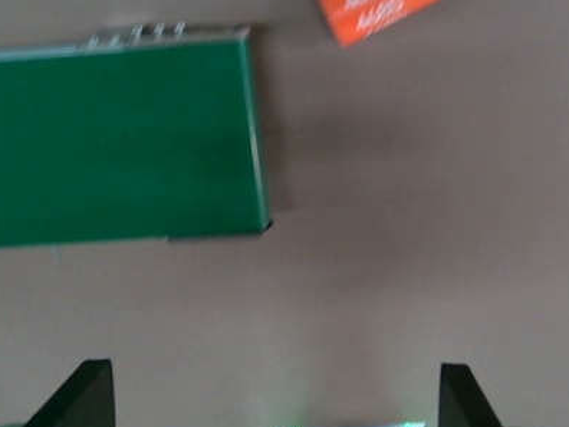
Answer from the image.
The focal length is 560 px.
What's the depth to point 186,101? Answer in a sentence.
From the lens, point 186,101 is about 15.2 inches away.
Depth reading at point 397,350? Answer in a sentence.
The camera depth at point 397,350 is 23.2 inches.
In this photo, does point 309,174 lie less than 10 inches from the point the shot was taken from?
No.
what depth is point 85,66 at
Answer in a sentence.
From the look of it, point 85,66 is 14.8 inches from the camera.
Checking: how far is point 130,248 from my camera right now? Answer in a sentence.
Looking through the camera, point 130,248 is about 21.1 inches away.
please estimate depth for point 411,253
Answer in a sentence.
Relative to the camera, point 411,253 sits at a depth of 20.8 inches.
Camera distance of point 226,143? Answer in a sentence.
Point 226,143 is at a depth of 15.9 inches.
